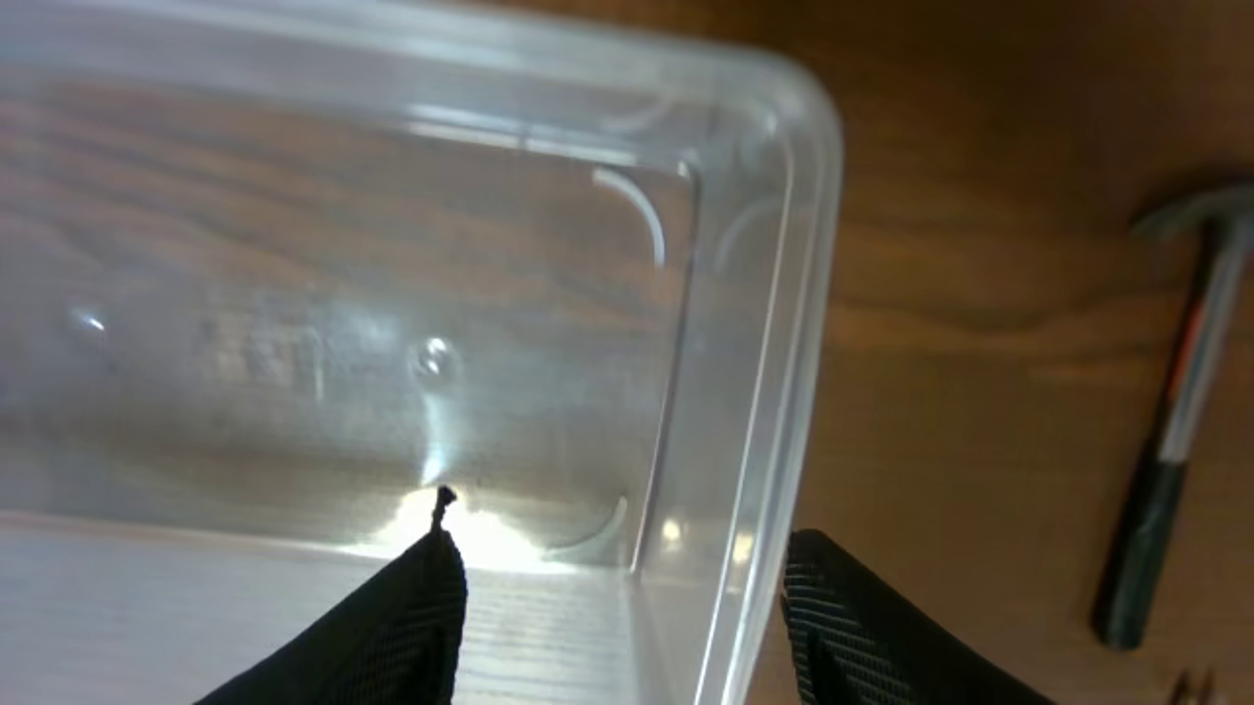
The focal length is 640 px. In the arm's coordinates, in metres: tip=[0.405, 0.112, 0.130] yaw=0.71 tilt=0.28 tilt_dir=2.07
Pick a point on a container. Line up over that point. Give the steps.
Container: at (416, 241)
Going straight down, the gripper lands at: (600, 384)
Gap right in the picture ≈ -0.064 m
Gap up in the picture ≈ 0.053 m
Picture right, in the arm's axes = (cos(yaw), sin(yaw)) = (cos(0.71), sin(0.71)) = (0.758, 0.652)
Picture up, in the arm's axes = (-sin(yaw), cos(yaw)) = (-0.652, 0.758)
Move = gap right × picture right + gap up × picture up = -0.064 × (0.758, 0.652) + 0.053 × (-0.652, 0.758) = (-0.083, -0.002) m
Goal = tip + move = (0.405, 0.112) + (-0.083, -0.002) = (0.322, 0.110) m
Distance to move = √((-0.083)² + (-0.002)²) = 0.083 m
Lined up already (within 0.02 m)? 0.083 ≥ 0.02, so no
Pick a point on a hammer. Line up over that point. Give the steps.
Hammer: at (1211, 208)
Going straight down, the gripper lands at: (600, 384)
Gap right in the picture ≈ 0.216 m
Gap up in the picture ≈ 0.065 m
Picture right, in the arm's axes = (cos(yaw), sin(yaw)) = (cos(0.71), sin(0.71)) = (0.758, 0.652)
Picture up, in the arm's axes = (-sin(yaw), cos(yaw)) = (-0.652, 0.758)
Move = gap right × picture right + gap up × picture up = 0.216 × (0.758, 0.652) + 0.065 × (-0.652, 0.758) = (0.121, 0.190) m
Goal = tip + move = (0.405, 0.112) + (0.121, 0.190) = (0.526, 0.302) m
Distance to move = √(0.121² + 0.190²) = 0.225 m
Lined up already (within 0.02 m)? 0.225 ≥ 0.02, so no
